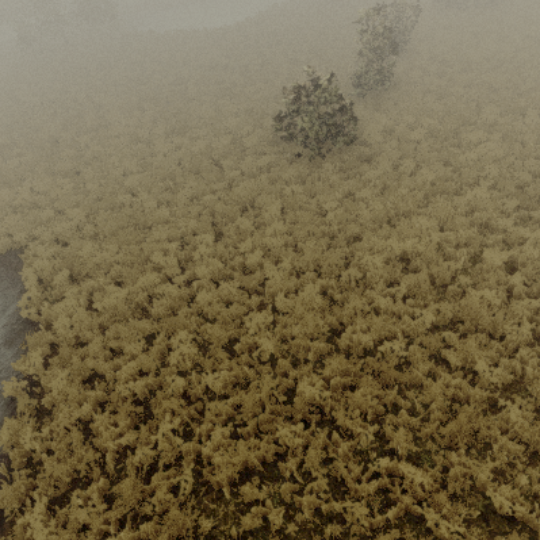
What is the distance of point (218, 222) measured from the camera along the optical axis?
547 inches

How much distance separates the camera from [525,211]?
11.9 metres

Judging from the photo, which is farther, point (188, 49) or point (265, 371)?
point (188, 49)

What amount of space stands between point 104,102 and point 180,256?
17.6 meters

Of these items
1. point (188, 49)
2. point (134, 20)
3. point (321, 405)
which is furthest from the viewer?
point (134, 20)

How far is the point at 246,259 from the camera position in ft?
39.6

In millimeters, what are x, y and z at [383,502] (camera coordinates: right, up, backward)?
(1788, -3648, -7050)

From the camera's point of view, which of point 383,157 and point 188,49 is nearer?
point 383,157

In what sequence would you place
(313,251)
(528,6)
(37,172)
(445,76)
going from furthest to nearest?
(528,6) → (445,76) → (37,172) → (313,251)

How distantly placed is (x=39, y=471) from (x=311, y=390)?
5286 mm

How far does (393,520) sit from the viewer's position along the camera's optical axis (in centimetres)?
669

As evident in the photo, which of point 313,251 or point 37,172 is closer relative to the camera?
point 313,251

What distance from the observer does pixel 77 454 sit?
833 cm

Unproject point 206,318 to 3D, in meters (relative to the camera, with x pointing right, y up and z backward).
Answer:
(-1.58, -1.17, -10.77)

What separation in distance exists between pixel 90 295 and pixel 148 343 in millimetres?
2817

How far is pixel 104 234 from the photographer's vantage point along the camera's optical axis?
46.8ft

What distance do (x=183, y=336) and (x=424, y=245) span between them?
20.6 ft

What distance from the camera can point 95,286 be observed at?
12.1 m

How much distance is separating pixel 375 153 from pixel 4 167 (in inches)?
641

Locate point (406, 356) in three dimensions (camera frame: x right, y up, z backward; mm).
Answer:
(2826, -1768, -9101)

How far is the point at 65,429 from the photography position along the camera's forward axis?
8516 millimetres

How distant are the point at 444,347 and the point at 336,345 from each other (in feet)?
7.33
